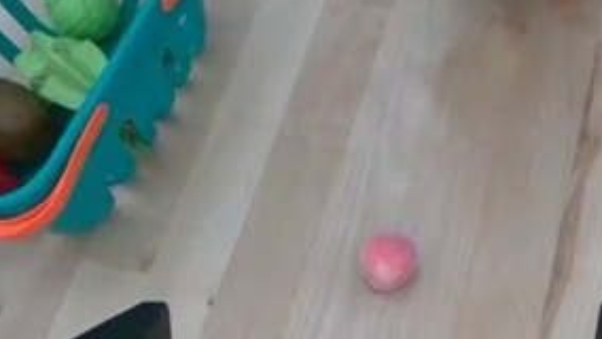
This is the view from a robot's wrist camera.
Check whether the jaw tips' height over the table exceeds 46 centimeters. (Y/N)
N.
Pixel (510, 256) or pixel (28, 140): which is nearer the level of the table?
Pixel (510, 256).
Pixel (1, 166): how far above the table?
2.3 centimeters.
